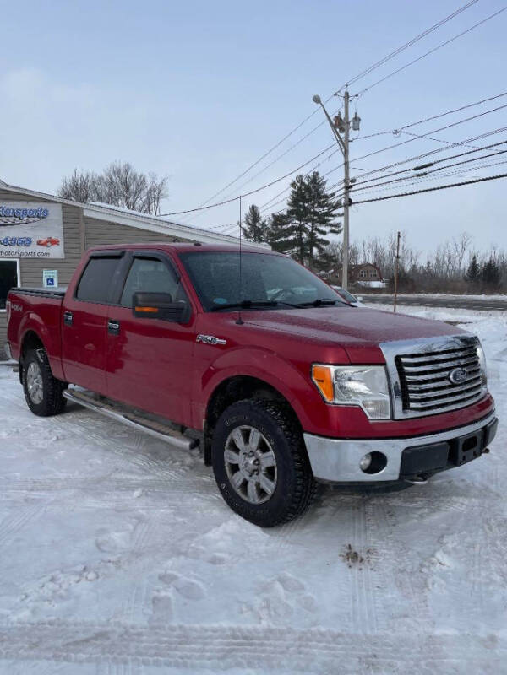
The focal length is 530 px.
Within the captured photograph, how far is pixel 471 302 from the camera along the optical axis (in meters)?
35.2

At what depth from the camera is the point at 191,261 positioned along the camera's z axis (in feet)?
13.5

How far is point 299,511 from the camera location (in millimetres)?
3203

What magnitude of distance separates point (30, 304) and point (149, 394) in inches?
104

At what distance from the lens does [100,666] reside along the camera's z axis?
2203mm

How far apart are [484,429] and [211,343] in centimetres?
187

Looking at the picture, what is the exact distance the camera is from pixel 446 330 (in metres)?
3.46

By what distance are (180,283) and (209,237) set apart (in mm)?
11028

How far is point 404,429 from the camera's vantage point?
2959 millimetres

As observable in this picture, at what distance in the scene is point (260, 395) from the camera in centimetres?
343

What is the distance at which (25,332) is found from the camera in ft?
19.9

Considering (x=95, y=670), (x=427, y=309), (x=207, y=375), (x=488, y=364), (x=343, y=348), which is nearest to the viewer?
(x=95, y=670)

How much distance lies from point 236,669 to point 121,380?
8.88 ft

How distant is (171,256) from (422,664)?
3120 millimetres

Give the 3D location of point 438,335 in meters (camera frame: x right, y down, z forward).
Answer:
(1.16, -0.01, 3.29)

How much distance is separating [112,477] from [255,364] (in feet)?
5.77

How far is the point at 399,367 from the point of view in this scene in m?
2.98

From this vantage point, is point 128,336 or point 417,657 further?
point 128,336

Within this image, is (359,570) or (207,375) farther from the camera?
(207,375)

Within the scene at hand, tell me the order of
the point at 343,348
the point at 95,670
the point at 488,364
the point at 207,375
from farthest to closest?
the point at 488,364 → the point at 207,375 → the point at 343,348 → the point at 95,670

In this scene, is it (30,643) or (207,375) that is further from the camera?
(207,375)

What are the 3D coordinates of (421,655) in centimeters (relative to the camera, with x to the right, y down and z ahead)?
(73, 138, 229)

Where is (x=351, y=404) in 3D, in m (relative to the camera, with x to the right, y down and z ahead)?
(0.54, 0.37, 2.91)
